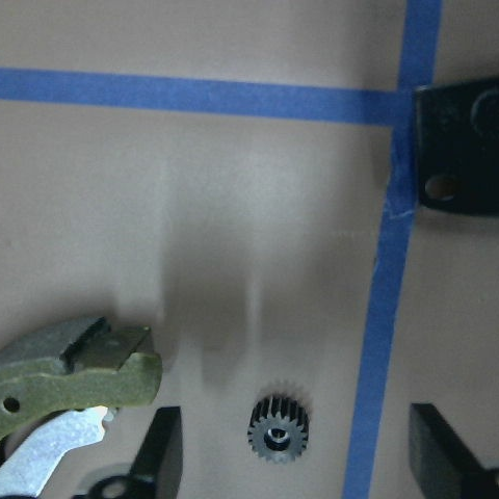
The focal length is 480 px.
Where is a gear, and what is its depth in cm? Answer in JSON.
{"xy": [278, 431], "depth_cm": 17.4}
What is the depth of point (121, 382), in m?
0.161
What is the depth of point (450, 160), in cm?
13.9
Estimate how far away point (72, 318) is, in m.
0.178
